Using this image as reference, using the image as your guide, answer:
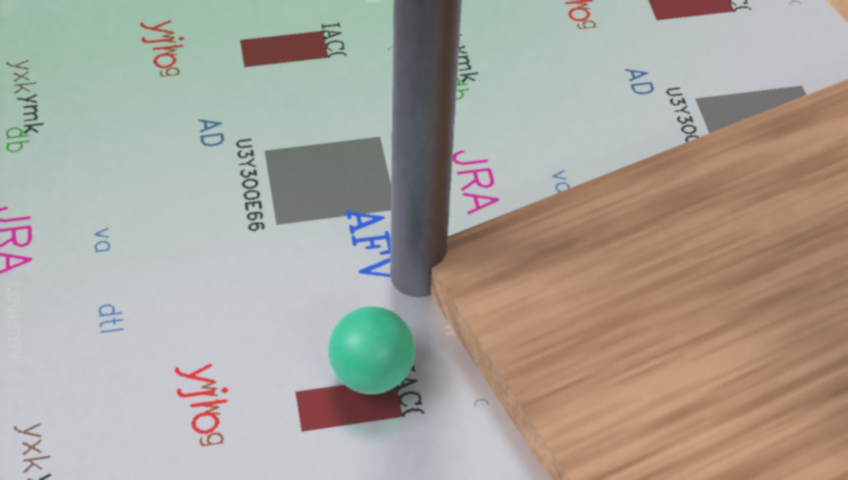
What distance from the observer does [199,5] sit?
2.070ft

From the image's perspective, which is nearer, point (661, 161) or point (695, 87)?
point (661, 161)

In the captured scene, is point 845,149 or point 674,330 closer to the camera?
point 674,330

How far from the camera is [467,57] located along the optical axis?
61.6 centimetres

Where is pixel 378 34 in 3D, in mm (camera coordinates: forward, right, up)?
(623, -19, 85)

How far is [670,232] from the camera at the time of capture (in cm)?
54.0

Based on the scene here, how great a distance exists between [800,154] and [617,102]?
78 mm

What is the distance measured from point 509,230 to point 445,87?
0.311 feet

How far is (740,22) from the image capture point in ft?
2.076

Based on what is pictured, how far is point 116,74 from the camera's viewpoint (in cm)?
60.5

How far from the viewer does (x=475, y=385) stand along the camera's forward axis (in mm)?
516

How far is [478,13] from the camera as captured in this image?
0.632 meters

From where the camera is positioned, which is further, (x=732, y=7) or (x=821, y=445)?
(x=732, y=7)

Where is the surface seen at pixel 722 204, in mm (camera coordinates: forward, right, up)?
(549, 109, 13)

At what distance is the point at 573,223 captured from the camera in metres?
0.541

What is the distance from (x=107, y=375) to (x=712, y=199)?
0.742ft

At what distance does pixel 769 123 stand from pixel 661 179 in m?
0.053
